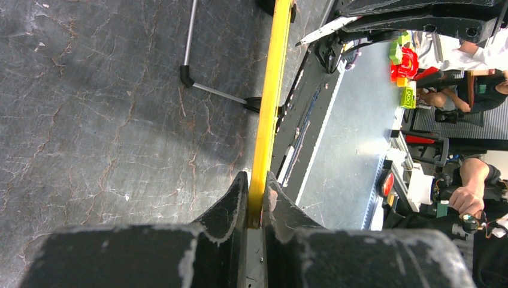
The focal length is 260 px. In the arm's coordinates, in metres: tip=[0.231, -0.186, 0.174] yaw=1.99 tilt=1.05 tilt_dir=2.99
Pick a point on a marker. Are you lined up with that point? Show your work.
Marker: at (341, 21)
Spot straight below the gripper: (143, 155)
Gap right in the image ≈ 0.151 m
Gap up in the image ≈ 0.137 m
Image right, in the arm's axes = (cos(yaw), sin(yaw)) = (cos(1.99), sin(1.99)) = (-0.407, 0.913)
Image up, in the arm's axes = (-sin(yaw), cos(yaw)) = (-0.913, -0.407)
Move = gap right * image right + gap up * image up = 0.151 * (-0.407, 0.913) + 0.137 * (-0.913, -0.407) = (-0.187, 0.082) m
New position = tip + move = (0.231, -0.186) + (-0.187, 0.082) = (0.044, -0.104) m
Length of the move = sqrt((-0.187)^2 + 0.082^2) = 0.204 m
Lined up (within 0.02 m)? 0.204 >= 0.02, so no
